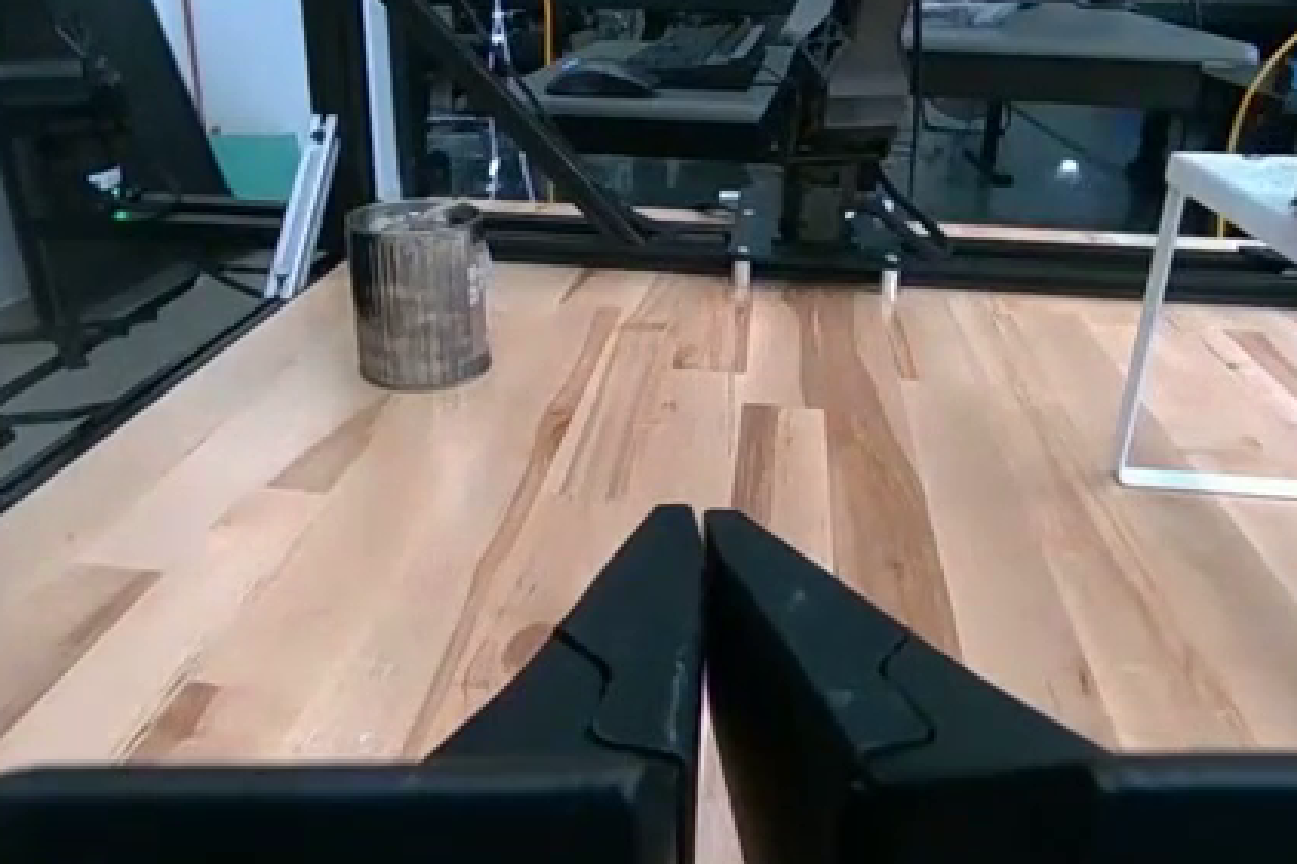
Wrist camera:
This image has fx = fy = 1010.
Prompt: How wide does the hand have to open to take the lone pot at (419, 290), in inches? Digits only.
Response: 3

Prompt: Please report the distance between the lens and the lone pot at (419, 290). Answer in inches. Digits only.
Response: 21

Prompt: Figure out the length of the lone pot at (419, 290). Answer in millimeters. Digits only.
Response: 107

